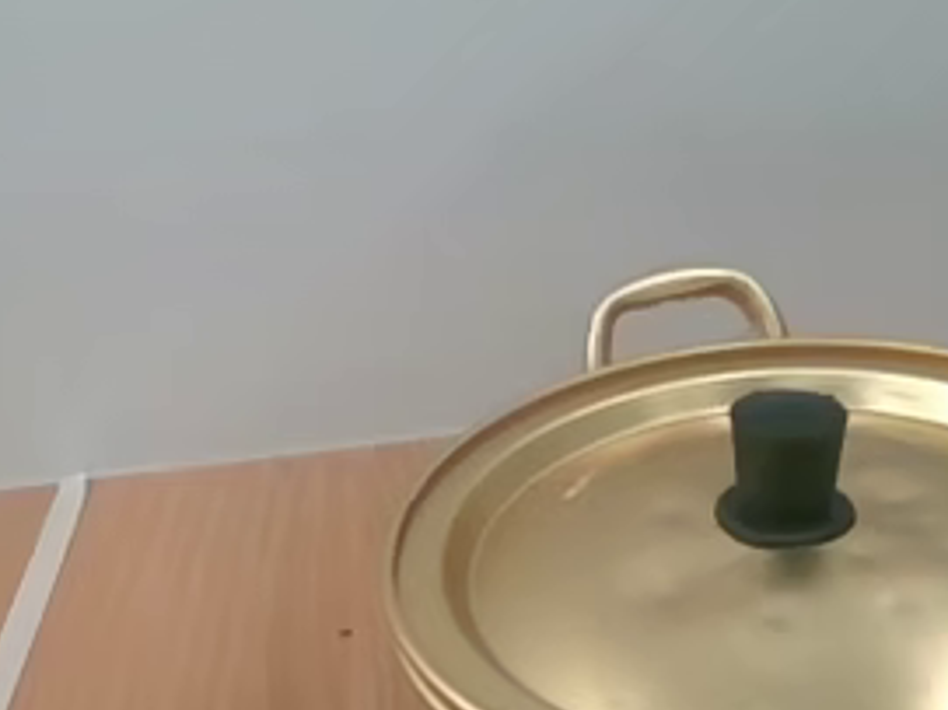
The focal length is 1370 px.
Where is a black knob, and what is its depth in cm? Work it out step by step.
Position in the image: (788, 463)
Edge pixels: (785, 389), (785, 547)
Size in pixels = 547 - 389 = 158 px
Actual size ≈ 3.2 cm
Depth = focal length * actual size / size in pixels = 1370 * 3.2 / 158 = 27.7 cm
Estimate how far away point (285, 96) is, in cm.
44.3
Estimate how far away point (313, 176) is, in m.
0.457
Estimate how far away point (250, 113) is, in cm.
44.7
